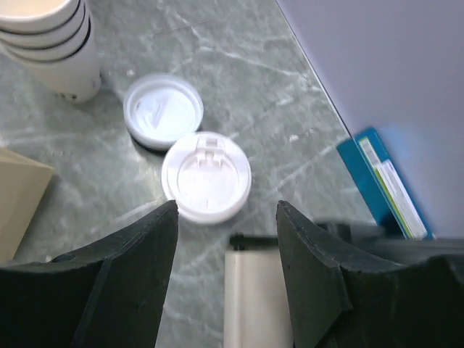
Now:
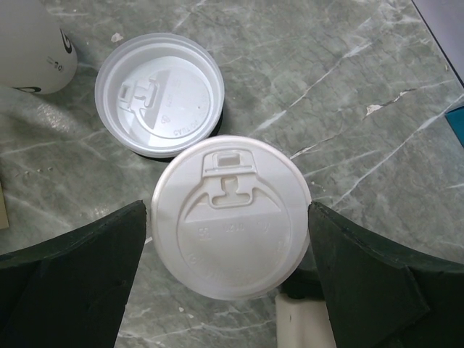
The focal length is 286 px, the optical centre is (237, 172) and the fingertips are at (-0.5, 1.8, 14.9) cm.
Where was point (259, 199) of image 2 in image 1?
[224, 166]
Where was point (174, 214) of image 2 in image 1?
[177, 165]
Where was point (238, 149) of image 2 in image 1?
[216, 137]
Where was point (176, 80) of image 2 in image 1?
[173, 102]
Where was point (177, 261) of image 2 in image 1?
[176, 192]
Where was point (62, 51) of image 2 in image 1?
[98, 75]
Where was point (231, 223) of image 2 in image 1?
[207, 176]
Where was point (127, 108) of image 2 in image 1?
[140, 114]
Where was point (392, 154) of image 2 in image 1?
[304, 166]
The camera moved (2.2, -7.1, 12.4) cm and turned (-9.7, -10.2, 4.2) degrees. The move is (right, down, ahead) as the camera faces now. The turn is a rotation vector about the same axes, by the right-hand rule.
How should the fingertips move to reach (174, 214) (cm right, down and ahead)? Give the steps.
Match in image 1: (177, 165)
Lens distortion: small
Without the rotation = (177, 165) rotated by (9.7, 10.2, -4.2) degrees = (226, 119)
Shift in y = 119 − 214 = -95 px
Pixels from centre = 119 − 172 = -53 px
Depth = (focal length × move down − pixels from centre × move ahead) / shift = (286 × (-7.1) − (-53) × 12.4) / (-95) = (-2030.6 − (-657.2)) / (-95) = -1373.4 / (-95) = 14.5 cm
Right of the camera = (x − centre x) × depth / focal length = (174 − 237) × 14.5 / 286 = -3.2 cm
Down from the camera = (y − centre y) × depth / focal length = (214 − 172) × 14.5 / 286 = 2.1 cm
From the fingertips = (right, down, depth) − fingertips = (-3.2, 2.1, 14.5) − (-0.5, 1.8, 14.9) = (-2.7, 0.3, -0.4) cm
Between the fingers? maybe
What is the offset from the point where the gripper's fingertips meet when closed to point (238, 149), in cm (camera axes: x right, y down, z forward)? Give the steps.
Match in image 1: (216, 137)
Lens distortion: small
Without the rotation = (216, 137) rotated by (9.7, 10.2, -4.2) degrees = (263, 86)
Shift in y = 86 − 149 = -63 px
Pixels from centre = 86 − 172 = -86 px
Depth = (focal length × move down − pixels from centre × move ahead) / shift = (286 × (-7.1) − (-86) × 12.4) / (-63) = (-2030.6 − (-1066.4)) / (-63) = -964.2 / (-63) = 15.3 cm
Right of the camera = (x − centre x) × depth / focal length = (238 − 237) × 15.3 / 286 = 0.1 cm
Down from the camera = (y − centre y) × depth / focal length = (149 − 172) × 15.3 / 286 = -1.2 cm
From the fingertips = (right, down, depth) − fingertips = (0.1, -1.2, 15.3) − (-0.5, 1.8, 14.9) = (0.6, -3.0, 0.4) cm
Between the fingers? no
